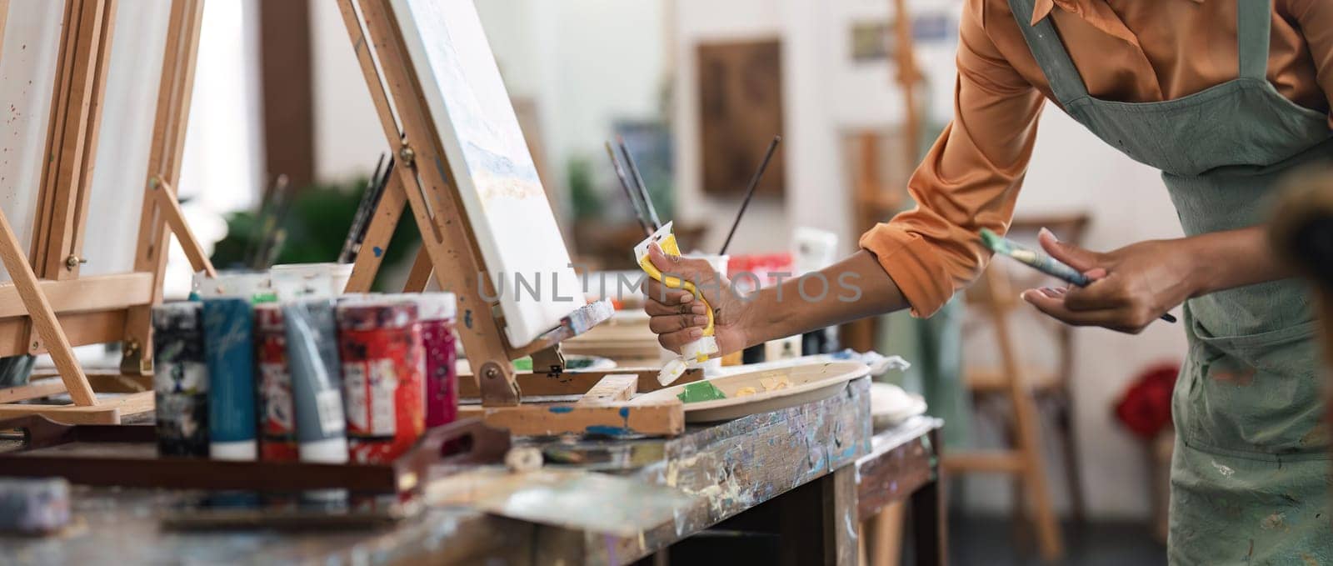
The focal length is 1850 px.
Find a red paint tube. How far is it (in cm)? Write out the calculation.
Pixel: (381, 378)
Opposite edges: (379, 301), (384, 462)
Apparent span = sqrt((384 - 379)^2 + (462 - 301)^2) = 161 px
Actual span: about 14.7 cm
Distance = focal length * actual span / apparent span = 1850 * 14.7 / 161 = 168.9 cm
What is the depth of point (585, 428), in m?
1.871
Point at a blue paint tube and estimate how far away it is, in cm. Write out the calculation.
Pixel: (317, 381)
Opposite edges: (307, 299), (326, 462)
Apparent span = sqrt((326 - 307)^2 + (462 - 299)^2) = 164 px
Actual span: about 14.6 cm
Distance = focal length * actual span / apparent span = 1850 * 14.6 / 164 = 164.7 cm
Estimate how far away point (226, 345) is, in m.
1.664
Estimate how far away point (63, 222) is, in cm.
236.0
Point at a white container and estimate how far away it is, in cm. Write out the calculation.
Pixel: (310, 281)
Opposite edges: (272, 282), (351, 277)
Apparent span = sqrt((351 - 272)^2 + (282 - 277)^2) = 79 px
Actual span: about 7.7 cm
Distance = focal length * actual span / apparent span = 1850 * 7.7 / 79 = 180.3 cm
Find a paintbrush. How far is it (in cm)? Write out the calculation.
Pixel: (1041, 262)
Opposite edges: (981, 235), (1175, 321)
Apparent span = sqrt((1175 - 981)^2 + (321 - 235)^2) = 212 px
Actual span: about 19.1 cm
Distance = focal length * actual span / apparent span = 1850 * 19.1 / 212 = 166.7 cm
